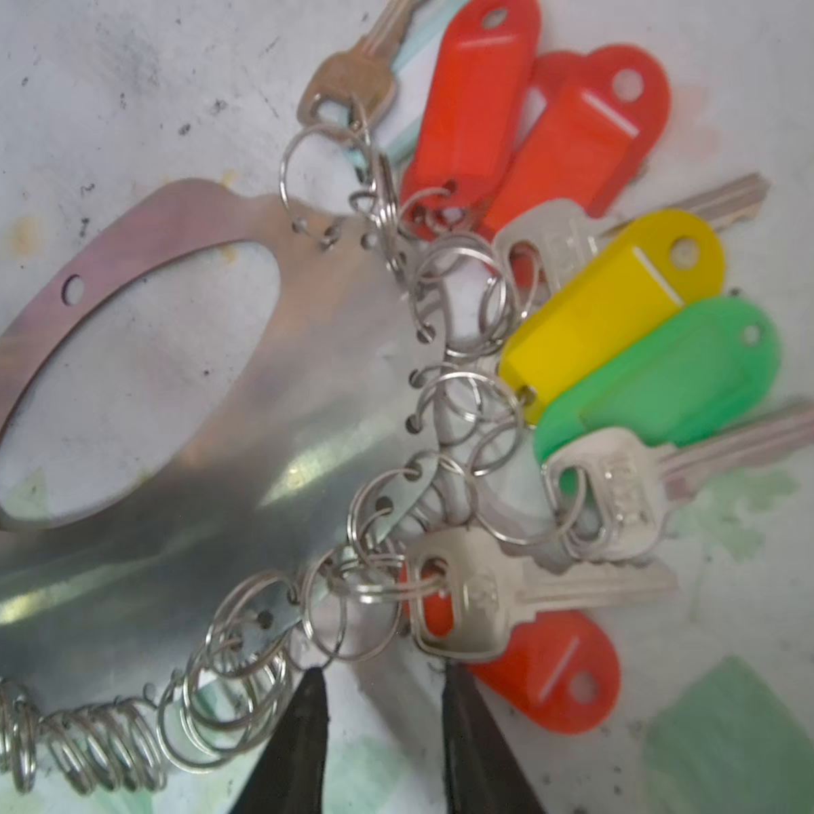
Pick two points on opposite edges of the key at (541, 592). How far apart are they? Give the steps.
True size ≈ 4.6 cm
Endpoints: (448, 595), (675, 588)
Size in pixels = √((675 − 448)² + (595 − 588)²) = 227 px
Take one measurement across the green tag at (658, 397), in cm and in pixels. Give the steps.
True size ≈ 2.1 cm
Endpoints: (626, 350), (691, 443)
Size in pixels = √((691 − 626)² + (443 − 350)²) = 113 px
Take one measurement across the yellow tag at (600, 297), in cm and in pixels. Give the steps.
True size ≈ 1.7 cm
Endpoints: (582, 271), (633, 343)
Size in pixels = √((633 − 582)² + (343 − 271)²) = 88 px
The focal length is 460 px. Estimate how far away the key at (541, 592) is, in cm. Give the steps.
Distance = focal length × true size / size in pixels = 460 × 4.6 / 227 = 9.3 cm
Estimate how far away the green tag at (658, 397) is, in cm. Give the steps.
Distance = focal length × true size / size in pixels = 460 × 2.1 / 113 = 8.5 cm
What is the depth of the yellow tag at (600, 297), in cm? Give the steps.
Distance = focal length × true size / size in pixels = 460 × 1.7 / 88 = 8.9 cm
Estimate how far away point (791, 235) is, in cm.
8.9
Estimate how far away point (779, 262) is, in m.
0.089
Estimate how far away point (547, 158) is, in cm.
9.4
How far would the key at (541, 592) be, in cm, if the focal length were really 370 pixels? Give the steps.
Distance = focal length × true size / size in pixels = 370 × 4.6 / 227 = 7.5 cm
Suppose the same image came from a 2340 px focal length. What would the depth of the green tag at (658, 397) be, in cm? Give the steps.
Distance = focal length × true size / size in pixels = 2340 × 2.1 / 113 = 43.5 cm
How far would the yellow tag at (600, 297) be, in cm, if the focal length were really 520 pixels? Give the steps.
Distance = focal length × true size / size in pixels = 520 × 1.7 / 88 = 10.0 cm
